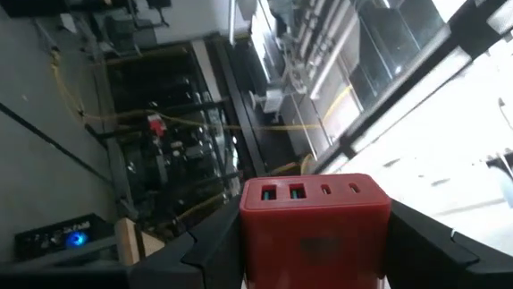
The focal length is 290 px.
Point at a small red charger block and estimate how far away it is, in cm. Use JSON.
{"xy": [315, 216], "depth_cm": 8.2}
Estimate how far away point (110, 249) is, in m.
1.696
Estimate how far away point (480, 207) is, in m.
1.870
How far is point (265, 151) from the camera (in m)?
4.845
